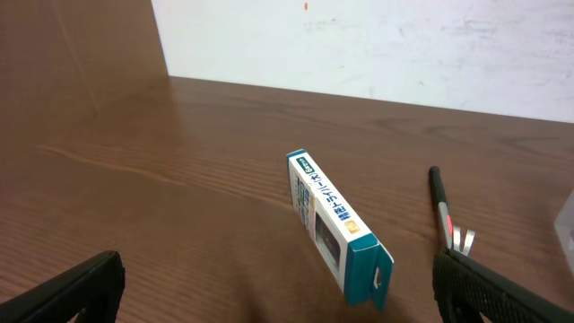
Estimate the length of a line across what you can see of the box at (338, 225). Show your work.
Physical size ≈ 15.7 cm
Edges: (296, 151), (383, 304)
Size in the image = √((383 - 296)² + (304 - 151)²) = 176 px
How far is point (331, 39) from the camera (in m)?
0.560
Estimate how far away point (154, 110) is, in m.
0.568
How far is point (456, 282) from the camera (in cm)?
7.8
